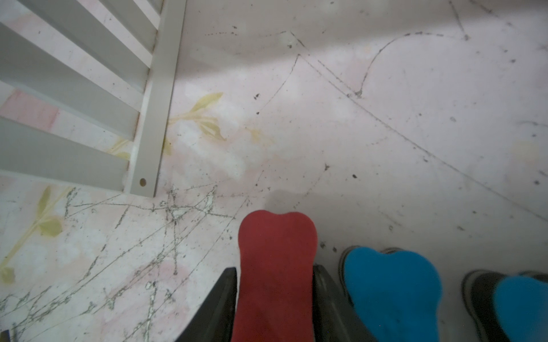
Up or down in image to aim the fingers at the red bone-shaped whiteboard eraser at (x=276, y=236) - up
